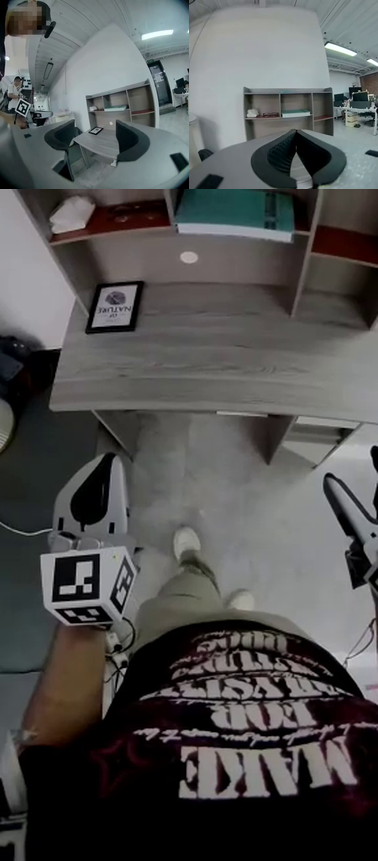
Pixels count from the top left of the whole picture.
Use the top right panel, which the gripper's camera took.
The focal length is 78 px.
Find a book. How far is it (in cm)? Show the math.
Location: (296, 113)
Edge pixels: (281, 114), (310, 112)
Apparent size = √((310 - 281)² + (114 - 112)²) = 29 px
Physical size ≈ 24.1 cm
Distance = focal length × physical size / apparent size = 78 × 24.1 / 29 = 64.8 cm
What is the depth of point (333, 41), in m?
1.987
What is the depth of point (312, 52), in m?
0.935
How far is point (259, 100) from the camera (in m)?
0.732
